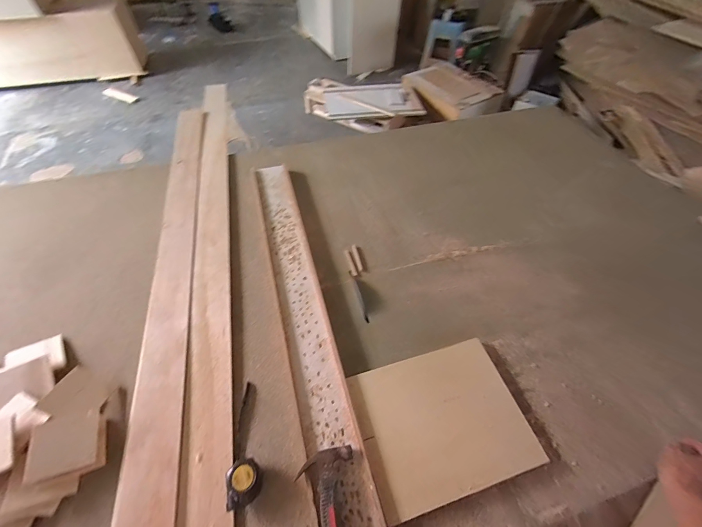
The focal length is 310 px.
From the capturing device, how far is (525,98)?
2332mm

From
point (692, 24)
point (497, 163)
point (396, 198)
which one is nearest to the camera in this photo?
point (396, 198)

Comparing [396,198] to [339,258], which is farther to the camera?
[396,198]

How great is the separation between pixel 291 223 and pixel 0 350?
27.00 inches

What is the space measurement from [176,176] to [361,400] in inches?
35.17

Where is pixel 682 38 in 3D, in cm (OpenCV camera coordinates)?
(176.0, -119.5, 166.6)

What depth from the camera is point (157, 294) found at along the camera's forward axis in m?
0.743

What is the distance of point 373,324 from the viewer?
745 millimetres

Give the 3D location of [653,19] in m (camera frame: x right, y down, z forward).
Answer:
(1.747, -1.409, 1.810)

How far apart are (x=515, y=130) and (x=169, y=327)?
1.170 meters

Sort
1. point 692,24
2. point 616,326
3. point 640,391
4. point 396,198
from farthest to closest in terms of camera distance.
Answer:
point 692,24 → point 396,198 → point 616,326 → point 640,391

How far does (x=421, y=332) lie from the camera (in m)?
0.740

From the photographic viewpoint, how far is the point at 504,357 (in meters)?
0.697

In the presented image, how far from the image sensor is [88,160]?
7.251 feet

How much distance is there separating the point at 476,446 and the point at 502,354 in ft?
0.680

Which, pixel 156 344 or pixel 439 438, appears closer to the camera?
pixel 439 438

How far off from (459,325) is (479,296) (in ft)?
0.322

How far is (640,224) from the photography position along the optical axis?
36.76 inches

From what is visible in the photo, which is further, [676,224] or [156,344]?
[676,224]

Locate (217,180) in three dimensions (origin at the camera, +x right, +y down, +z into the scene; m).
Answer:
(-0.430, -0.268, 1.011)

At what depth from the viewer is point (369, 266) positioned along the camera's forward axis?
0.849 m

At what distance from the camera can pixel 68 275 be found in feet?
2.545

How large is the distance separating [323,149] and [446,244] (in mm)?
578
